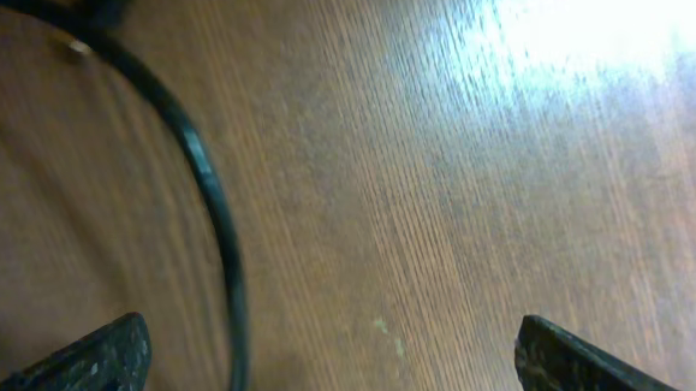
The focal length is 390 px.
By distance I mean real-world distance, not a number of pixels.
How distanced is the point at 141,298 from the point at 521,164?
0.178m

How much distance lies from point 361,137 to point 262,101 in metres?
0.045

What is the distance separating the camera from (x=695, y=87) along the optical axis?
198 millimetres

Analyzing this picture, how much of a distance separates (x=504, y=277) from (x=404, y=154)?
7.5 centimetres

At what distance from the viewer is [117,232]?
0.513 feet

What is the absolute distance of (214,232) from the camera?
0.163 m

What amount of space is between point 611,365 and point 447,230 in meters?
0.112

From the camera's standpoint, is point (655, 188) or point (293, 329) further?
point (655, 188)

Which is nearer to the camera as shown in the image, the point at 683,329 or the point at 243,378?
the point at 243,378

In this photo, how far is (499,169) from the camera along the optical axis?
18.3 cm

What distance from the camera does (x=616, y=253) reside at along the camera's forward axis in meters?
0.195

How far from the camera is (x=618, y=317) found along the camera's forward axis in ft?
0.645

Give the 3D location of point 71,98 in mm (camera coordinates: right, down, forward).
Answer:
(-111, -39, 151)

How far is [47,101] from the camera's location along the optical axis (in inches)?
5.90

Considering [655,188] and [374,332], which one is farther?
[655,188]

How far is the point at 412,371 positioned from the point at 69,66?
0.196 m

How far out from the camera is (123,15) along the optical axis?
6.02 inches

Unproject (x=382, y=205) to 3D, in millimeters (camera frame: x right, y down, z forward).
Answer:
(15, 4, 174)

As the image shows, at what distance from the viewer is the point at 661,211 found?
0.198 m

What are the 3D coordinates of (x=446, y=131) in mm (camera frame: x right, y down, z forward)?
(44, -29, 178)

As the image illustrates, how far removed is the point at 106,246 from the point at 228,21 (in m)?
0.106
